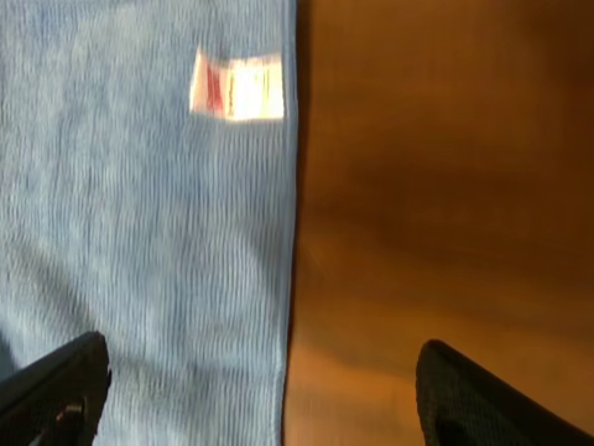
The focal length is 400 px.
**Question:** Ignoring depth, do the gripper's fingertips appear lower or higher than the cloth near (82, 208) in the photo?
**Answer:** Lower.

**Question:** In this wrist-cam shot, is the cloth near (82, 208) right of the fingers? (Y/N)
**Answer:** N.

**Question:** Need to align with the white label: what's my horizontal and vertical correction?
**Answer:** Left: 1 cm, up: 5 cm.

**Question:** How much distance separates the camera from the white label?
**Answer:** 16 cm.

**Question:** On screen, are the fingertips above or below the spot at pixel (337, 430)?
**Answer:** Above.

